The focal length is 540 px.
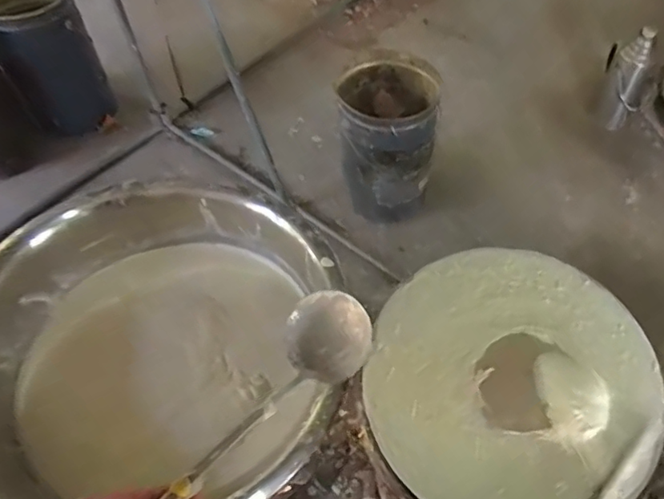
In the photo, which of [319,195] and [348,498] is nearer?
[348,498]

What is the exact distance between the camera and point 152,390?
0.906 meters

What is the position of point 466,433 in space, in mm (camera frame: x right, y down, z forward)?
(165, 225, 634)

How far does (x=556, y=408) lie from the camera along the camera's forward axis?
0.626 m

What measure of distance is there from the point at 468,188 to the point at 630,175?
2.010ft

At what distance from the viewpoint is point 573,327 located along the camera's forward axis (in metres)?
0.695

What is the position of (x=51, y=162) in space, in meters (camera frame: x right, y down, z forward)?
(-0.950, -0.292, 2.132)

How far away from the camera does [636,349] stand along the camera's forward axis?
0.677 m

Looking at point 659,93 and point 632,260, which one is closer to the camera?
point 632,260

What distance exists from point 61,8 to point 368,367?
5.552 ft

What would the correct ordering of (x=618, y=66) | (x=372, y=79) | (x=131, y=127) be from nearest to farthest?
(x=372, y=79), (x=618, y=66), (x=131, y=127)

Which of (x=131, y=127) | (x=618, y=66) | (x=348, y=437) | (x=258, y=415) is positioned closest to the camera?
(x=258, y=415)

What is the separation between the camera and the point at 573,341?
0.681 metres

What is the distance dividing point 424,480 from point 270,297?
0.445 meters

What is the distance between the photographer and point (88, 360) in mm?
939

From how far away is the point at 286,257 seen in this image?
38.78 inches

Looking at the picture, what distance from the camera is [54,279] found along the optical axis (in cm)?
98.5

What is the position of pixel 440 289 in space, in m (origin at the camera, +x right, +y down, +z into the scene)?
(0.154, 0.056, 0.741)

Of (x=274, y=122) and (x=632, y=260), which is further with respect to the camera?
(x=274, y=122)

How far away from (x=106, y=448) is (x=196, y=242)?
36.3 centimetres

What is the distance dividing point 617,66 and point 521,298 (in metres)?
1.587

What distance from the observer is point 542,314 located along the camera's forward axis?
71.0cm

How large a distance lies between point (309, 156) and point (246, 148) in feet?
0.719
